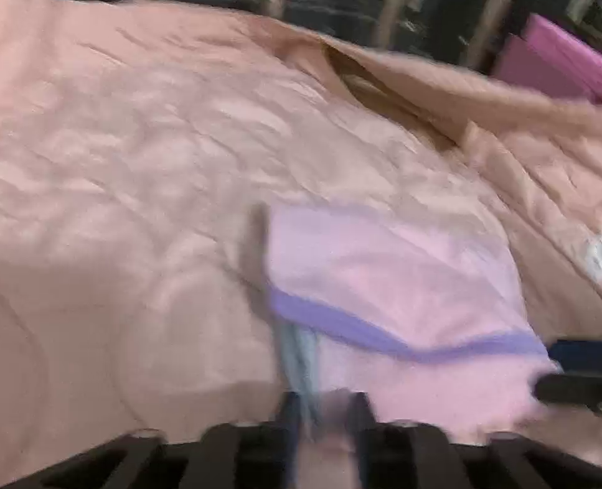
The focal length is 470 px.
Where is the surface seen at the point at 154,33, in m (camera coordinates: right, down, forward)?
(-0.132, -0.190, 0.373)

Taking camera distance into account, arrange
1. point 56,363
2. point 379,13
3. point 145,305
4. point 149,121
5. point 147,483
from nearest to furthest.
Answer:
point 147,483 → point 56,363 → point 145,305 → point 149,121 → point 379,13

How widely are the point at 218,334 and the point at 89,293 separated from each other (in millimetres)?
62

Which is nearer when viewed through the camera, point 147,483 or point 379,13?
point 147,483

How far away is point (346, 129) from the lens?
1.161 feet

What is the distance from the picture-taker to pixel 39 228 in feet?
0.696

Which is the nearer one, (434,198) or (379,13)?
(434,198)

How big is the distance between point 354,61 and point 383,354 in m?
0.315

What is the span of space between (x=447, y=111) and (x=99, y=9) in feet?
1.045

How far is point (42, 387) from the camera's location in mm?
155

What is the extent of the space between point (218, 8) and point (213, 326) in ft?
1.058

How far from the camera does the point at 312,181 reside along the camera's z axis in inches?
11.56

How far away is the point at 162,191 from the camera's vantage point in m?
0.253

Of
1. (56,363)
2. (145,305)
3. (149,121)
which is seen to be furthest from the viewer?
(149,121)

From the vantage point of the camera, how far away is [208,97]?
1.124ft

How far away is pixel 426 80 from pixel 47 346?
31.3 centimetres

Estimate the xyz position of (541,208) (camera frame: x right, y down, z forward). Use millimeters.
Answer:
(175, -30, 310)

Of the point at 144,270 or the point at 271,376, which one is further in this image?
the point at 144,270

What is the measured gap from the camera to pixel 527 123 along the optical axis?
1.191ft

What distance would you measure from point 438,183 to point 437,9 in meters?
0.348

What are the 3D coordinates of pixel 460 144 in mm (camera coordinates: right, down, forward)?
(134, -88, 377)

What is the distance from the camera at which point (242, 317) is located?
0.204m

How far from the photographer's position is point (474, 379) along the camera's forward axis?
17.3 centimetres
